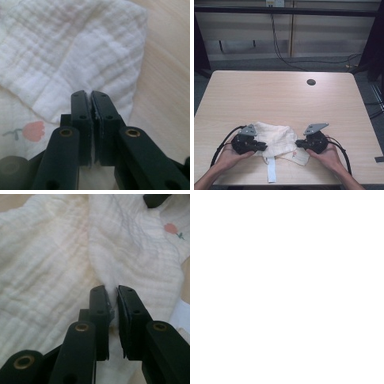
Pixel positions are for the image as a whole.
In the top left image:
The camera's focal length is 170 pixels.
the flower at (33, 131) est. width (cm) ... 1.2
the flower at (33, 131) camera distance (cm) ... 9.4
